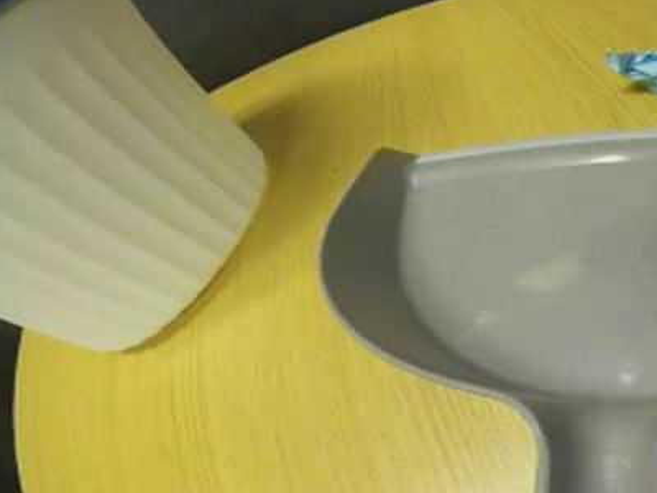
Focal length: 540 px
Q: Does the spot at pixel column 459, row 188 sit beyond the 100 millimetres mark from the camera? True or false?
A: True
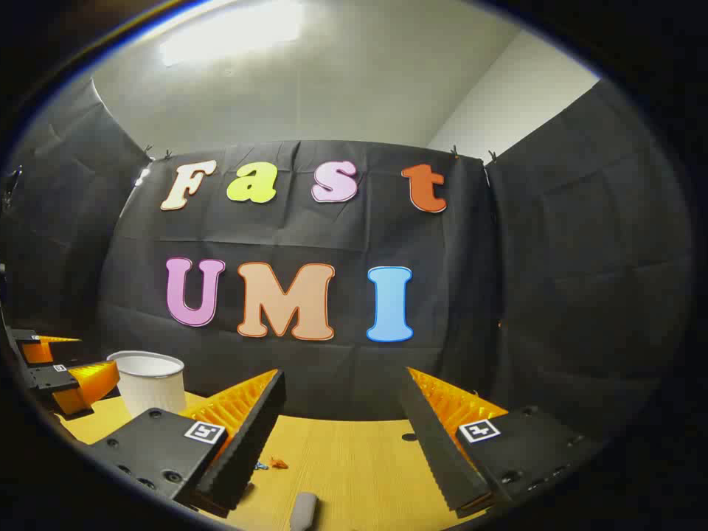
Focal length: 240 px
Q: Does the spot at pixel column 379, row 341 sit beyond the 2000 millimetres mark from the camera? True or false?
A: False
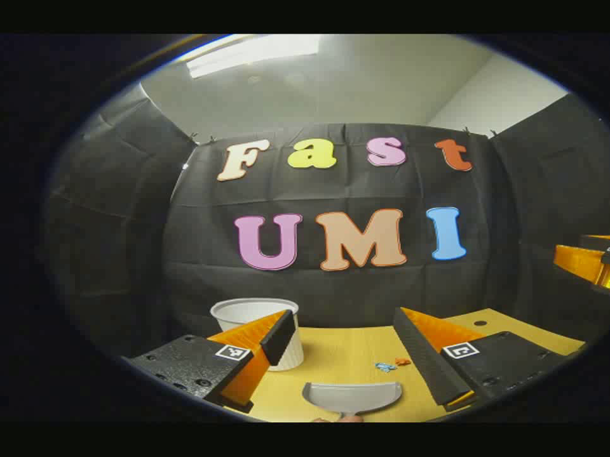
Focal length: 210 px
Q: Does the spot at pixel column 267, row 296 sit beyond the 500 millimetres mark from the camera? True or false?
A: True
